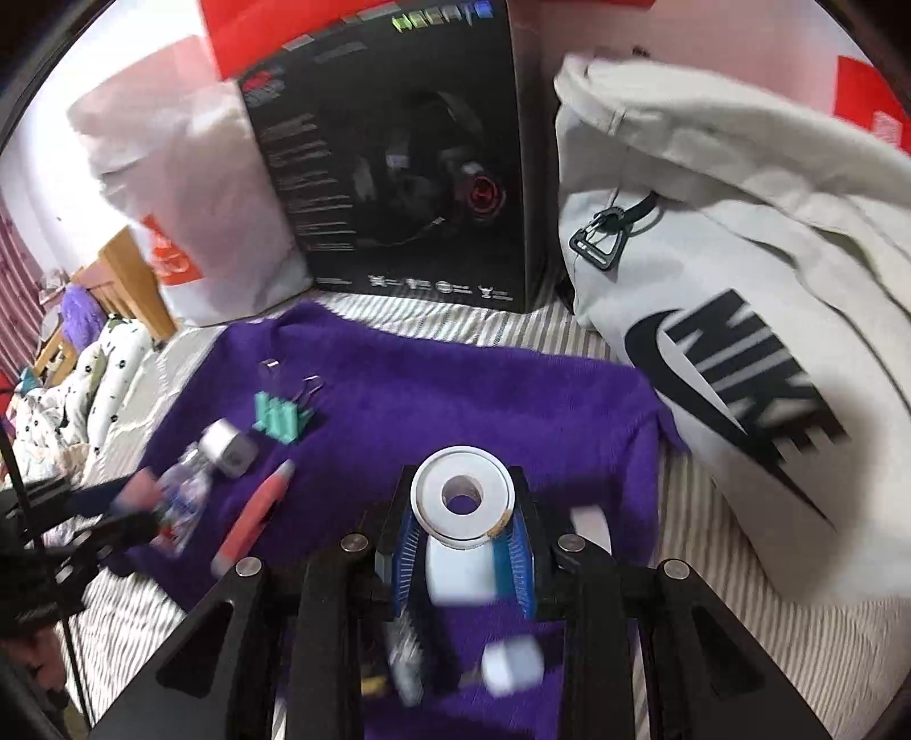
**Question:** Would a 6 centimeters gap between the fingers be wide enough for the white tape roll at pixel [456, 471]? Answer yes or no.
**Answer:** Yes

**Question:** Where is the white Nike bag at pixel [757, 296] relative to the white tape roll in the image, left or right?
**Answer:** Right

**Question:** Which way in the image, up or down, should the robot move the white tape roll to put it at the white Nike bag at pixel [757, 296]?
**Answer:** Up

